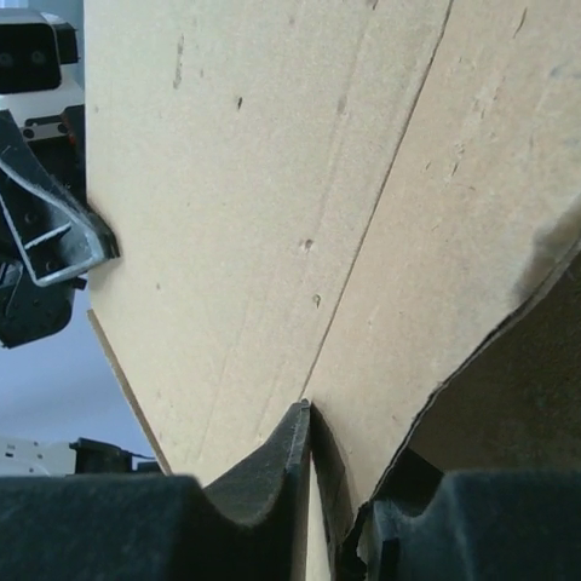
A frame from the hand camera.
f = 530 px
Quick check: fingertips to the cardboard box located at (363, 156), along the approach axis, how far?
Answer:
The cardboard box located at (363, 156) is 1.7 cm ahead.
